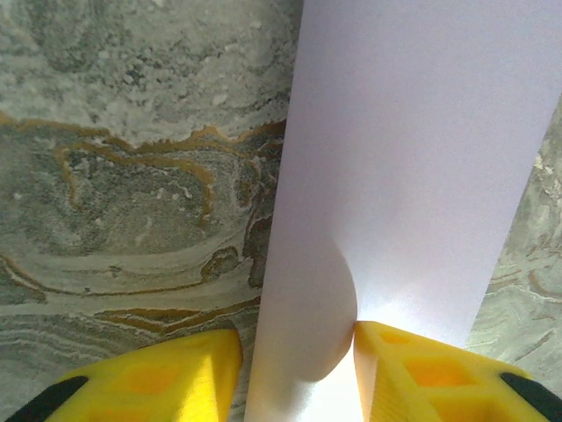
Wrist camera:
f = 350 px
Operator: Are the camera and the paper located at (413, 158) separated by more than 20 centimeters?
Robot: no
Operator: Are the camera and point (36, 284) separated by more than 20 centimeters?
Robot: no
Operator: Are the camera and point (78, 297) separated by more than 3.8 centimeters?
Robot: yes
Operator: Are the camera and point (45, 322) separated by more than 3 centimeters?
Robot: yes
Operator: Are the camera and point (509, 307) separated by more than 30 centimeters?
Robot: no
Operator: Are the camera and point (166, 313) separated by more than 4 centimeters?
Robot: yes
